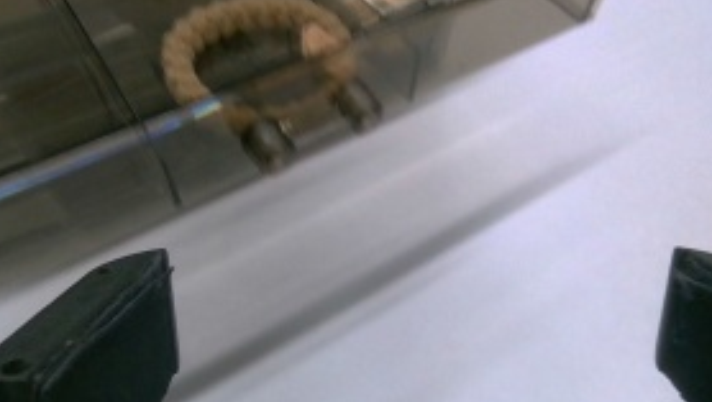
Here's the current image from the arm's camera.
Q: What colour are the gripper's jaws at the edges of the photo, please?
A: The gripper's jaws are black.
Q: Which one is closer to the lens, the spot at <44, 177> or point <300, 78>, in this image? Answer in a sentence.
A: That's the spot at <44, 177>.
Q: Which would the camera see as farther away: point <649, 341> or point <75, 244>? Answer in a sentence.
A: That's point <649, 341>.
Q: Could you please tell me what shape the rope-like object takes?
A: A curved, open loop
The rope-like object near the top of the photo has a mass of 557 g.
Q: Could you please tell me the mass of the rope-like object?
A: The rope-like object has a mass of 557 g.
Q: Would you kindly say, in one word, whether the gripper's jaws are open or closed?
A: Open
